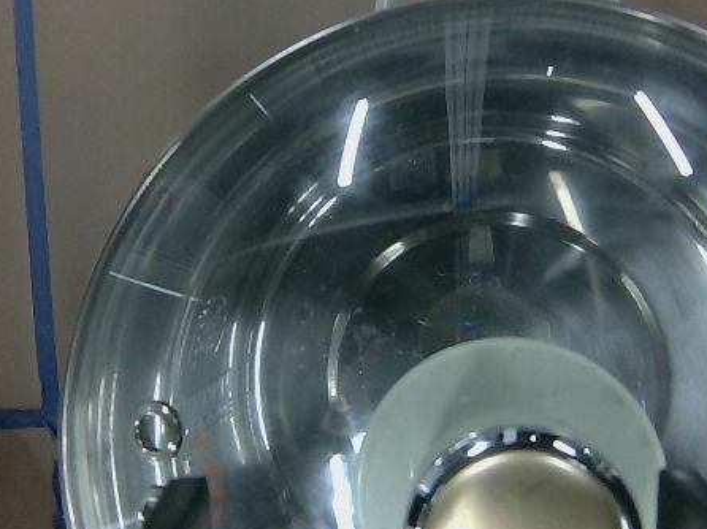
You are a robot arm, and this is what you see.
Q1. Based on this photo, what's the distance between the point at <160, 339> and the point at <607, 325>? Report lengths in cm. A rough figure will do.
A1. 16 cm

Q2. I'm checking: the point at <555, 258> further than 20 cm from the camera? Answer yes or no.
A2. Yes

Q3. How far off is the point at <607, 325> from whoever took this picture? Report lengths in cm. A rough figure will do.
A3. 27 cm

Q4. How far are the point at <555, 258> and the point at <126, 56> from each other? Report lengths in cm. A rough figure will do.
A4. 22 cm

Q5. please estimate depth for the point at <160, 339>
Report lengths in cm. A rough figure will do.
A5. 22 cm

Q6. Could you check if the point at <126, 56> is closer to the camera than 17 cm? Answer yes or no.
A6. No

